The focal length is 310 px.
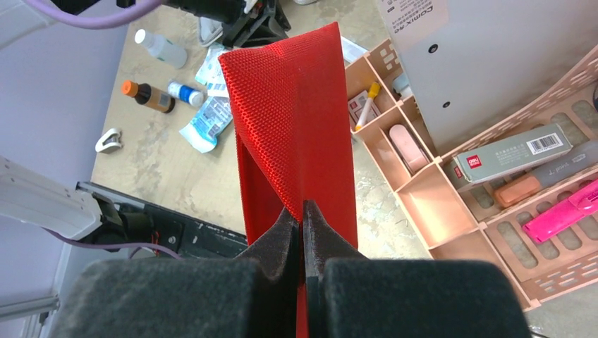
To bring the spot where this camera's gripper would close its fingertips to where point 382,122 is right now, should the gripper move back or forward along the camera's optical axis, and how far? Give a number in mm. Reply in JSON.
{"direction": "forward", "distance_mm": 228}

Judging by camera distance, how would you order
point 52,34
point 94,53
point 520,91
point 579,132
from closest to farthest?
1. point 520,91
2. point 579,132
3. point 52,34
4. point 94,53

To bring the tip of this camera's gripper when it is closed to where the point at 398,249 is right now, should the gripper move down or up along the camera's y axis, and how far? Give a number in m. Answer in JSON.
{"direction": "down", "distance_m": 0.089}

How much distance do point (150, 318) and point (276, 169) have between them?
0.258 ft

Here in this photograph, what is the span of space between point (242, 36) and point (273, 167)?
12.62 inches

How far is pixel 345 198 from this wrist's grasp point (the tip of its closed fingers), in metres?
0.029

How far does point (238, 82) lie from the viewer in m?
0.100

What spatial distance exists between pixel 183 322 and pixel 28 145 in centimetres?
87.4

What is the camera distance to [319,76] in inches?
5.16

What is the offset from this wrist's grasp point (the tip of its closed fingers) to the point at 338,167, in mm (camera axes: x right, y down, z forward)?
(19, -18, 7)

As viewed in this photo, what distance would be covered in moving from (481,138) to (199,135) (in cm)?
47.4

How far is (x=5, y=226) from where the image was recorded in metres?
0.659

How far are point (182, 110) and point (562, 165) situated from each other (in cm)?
63.7

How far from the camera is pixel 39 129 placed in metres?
0.677

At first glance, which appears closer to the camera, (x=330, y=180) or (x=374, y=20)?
(x=330, y=180)

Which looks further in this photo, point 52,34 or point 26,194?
point 52,34

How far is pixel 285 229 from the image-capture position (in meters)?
0.103

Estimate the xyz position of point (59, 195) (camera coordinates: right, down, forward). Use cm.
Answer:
(-34.9, 3.0, 43.0)

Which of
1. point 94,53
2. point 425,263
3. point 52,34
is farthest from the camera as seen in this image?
point 94,53

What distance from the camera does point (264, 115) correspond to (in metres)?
0.104

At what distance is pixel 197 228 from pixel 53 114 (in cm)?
45.8

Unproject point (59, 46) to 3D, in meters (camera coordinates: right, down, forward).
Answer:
(-0.552, -0.287, 0.681)

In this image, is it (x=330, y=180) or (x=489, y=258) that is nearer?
(x=330, y=180)

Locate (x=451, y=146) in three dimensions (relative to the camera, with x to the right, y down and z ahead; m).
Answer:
(0.186, -0.035, 0.387)

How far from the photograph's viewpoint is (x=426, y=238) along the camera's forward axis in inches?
14.72

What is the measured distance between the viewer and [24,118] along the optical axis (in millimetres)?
650

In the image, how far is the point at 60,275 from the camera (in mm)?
751
